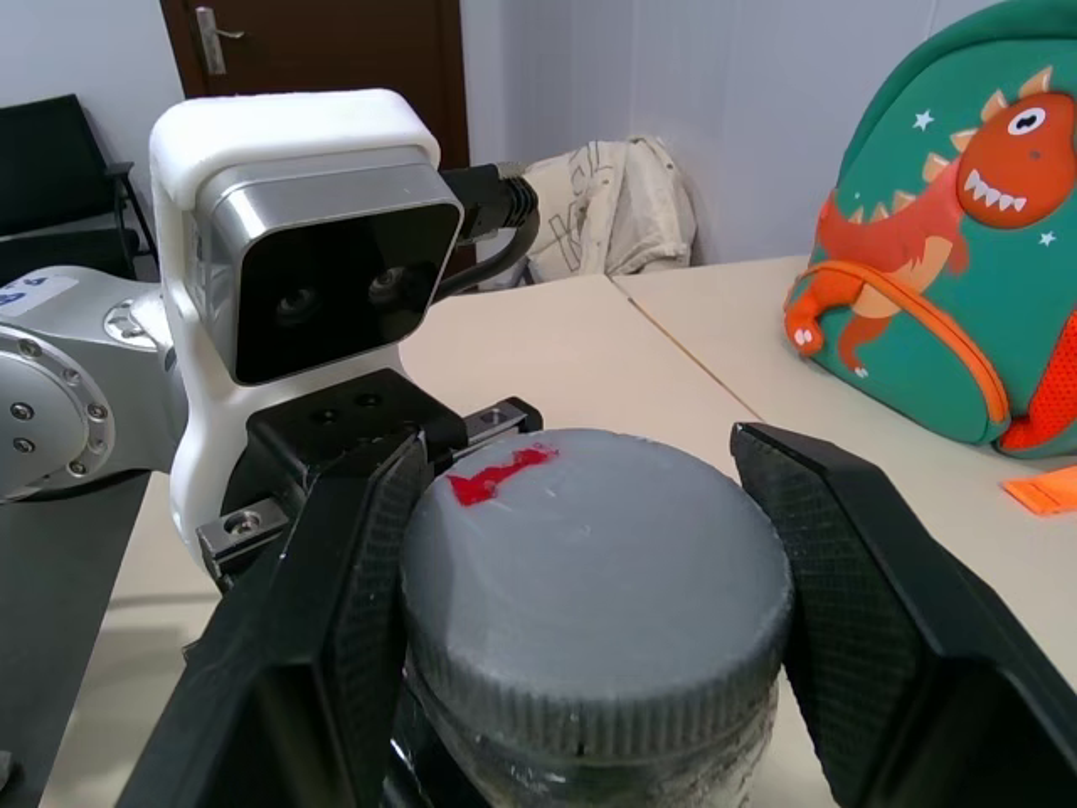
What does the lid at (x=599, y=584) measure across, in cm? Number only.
4.3

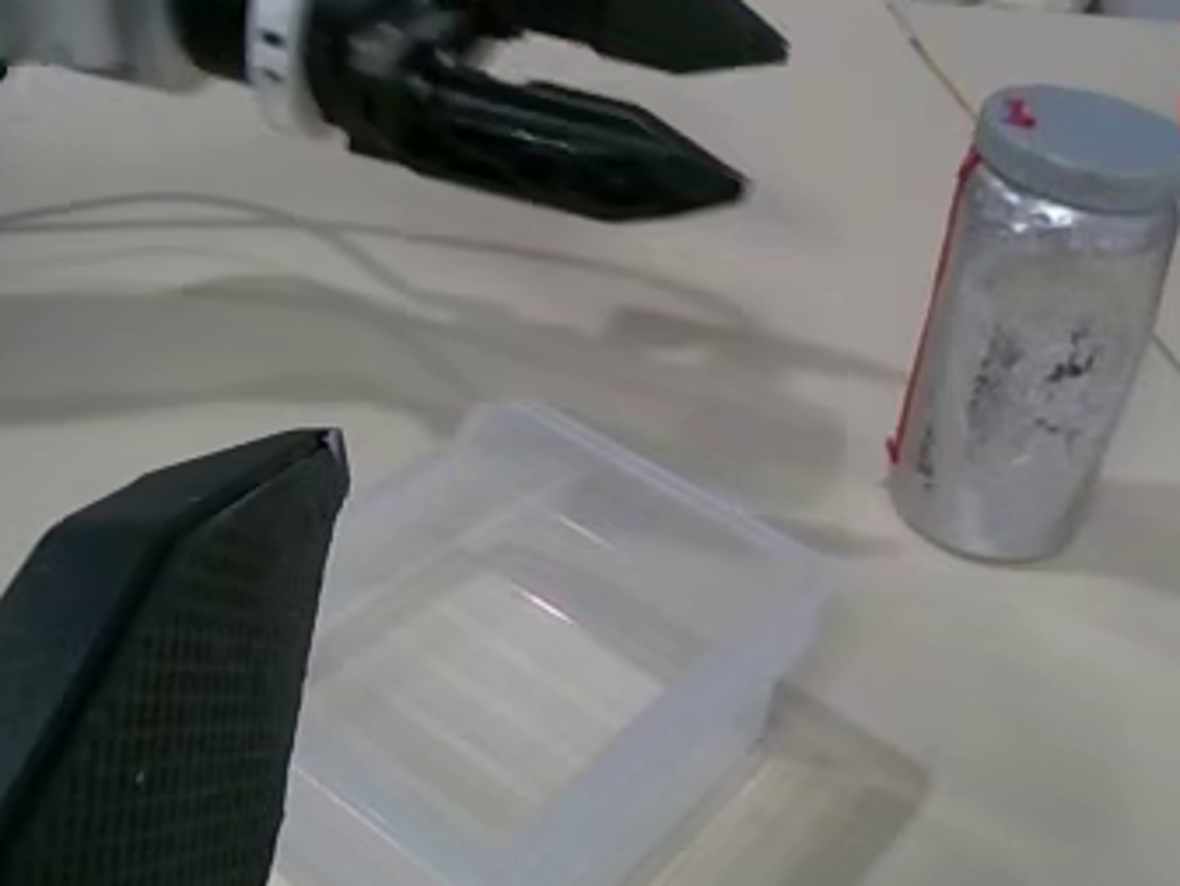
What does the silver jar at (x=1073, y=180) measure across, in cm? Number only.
5.4

